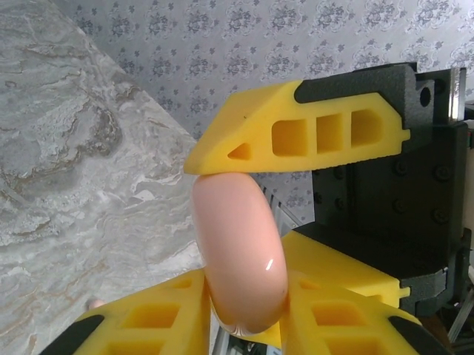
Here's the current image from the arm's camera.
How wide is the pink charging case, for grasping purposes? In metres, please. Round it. 0.02 m
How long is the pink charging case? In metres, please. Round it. 0.04 m
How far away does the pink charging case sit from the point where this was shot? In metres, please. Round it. 0.07 m
